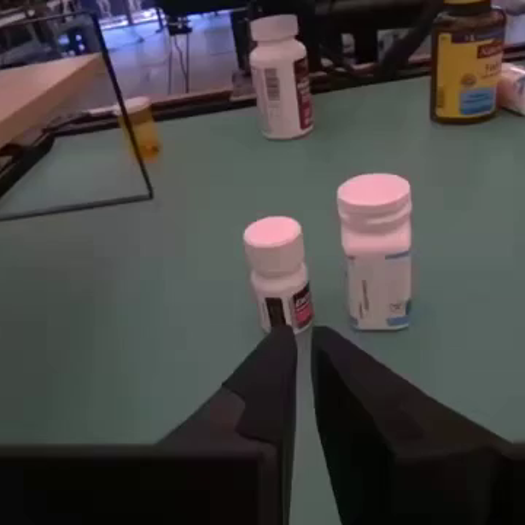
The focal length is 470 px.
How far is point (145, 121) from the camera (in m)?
0.583
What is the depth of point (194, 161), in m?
0.550
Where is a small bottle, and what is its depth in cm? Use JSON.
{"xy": [375, 196], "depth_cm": 24.2}
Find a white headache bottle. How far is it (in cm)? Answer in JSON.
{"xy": [277, 56], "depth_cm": 51.7}
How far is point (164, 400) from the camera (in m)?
0.253
